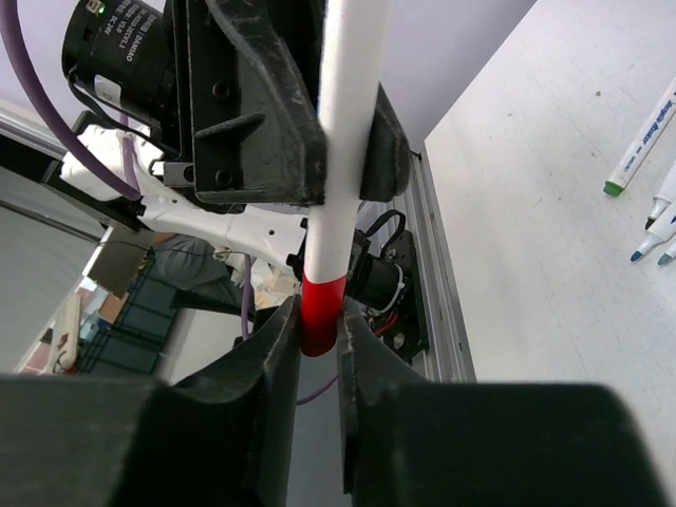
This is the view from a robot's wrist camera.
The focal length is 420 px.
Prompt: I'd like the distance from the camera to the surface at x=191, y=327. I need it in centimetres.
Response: 241.3 centimetres

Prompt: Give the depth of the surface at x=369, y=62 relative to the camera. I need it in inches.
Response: 3.3 inches

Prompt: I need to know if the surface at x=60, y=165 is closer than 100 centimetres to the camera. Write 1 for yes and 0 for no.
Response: 1

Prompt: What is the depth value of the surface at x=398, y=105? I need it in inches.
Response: 27.3 inches

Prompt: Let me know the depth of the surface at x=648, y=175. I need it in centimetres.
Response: 29.2 centimetres

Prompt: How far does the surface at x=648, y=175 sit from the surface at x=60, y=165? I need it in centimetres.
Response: 51.5 centimetres

